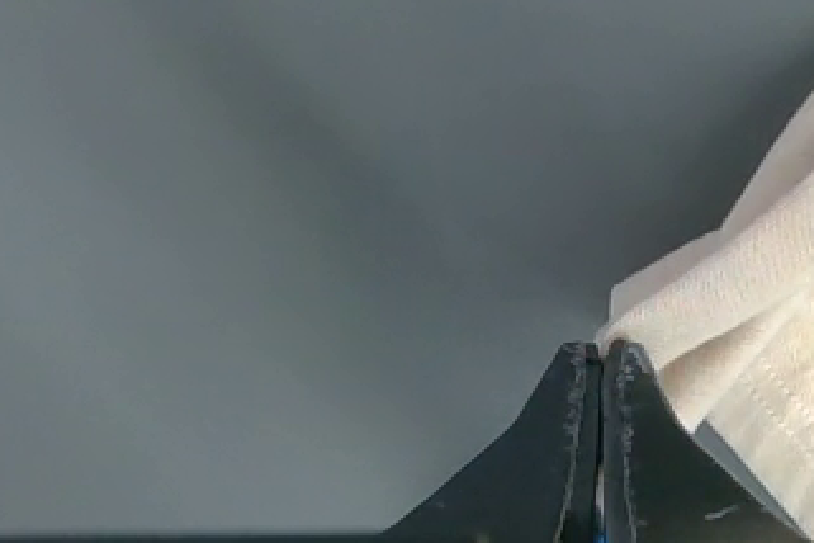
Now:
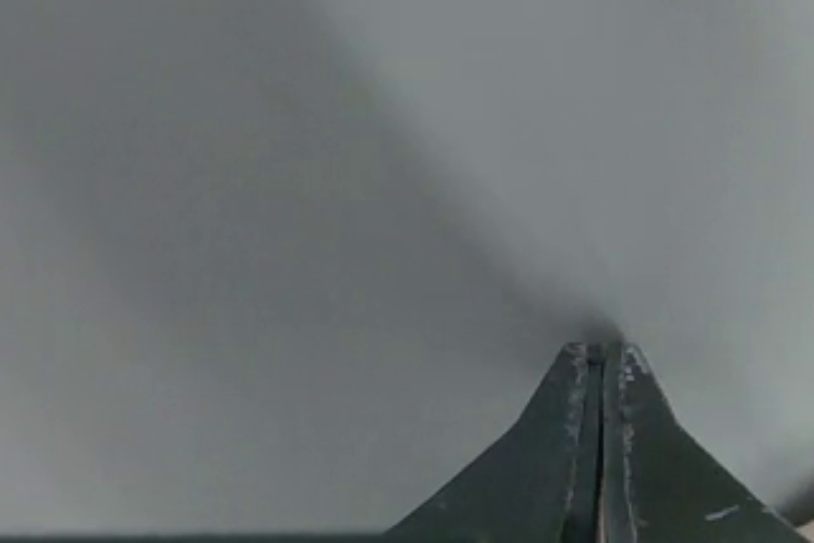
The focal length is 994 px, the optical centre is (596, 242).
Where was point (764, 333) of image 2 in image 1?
out of view
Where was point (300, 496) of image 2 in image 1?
[359, 160]
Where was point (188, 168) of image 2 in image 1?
out of view
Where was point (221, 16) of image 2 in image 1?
out of view
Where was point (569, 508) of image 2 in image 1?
on the gripper
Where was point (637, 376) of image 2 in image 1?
on the gripper
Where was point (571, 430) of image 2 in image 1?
on the gripper
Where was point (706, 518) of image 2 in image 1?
on the gripper
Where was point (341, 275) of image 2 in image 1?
out of view
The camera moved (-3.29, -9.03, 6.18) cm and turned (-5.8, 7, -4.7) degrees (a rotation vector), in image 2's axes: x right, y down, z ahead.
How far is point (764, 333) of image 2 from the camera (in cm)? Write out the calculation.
Match in image 1: out of view, so can't triangulate
Depth by eye ≈ 14.8 cm
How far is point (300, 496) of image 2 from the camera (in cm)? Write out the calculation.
Match in image 1: (359, 160)
Lens distortion: small
Without the rotation = (359, 160) rotated by (5.8, -7, 4.7) degrees = (234, 27)
Parallax in y = 27 - 496 = -469 px
Pixels from centre = 27 - 242 = -215 px
Depth = (focal length · move down - pixels from centre · move ahead) / parallax = (994 · (-9.03) - (-215) · 6.18) / (-469) = (-8975.82 - (-1328.7)) / (-469) = -7647.12 / (-469) = 16.3 cm
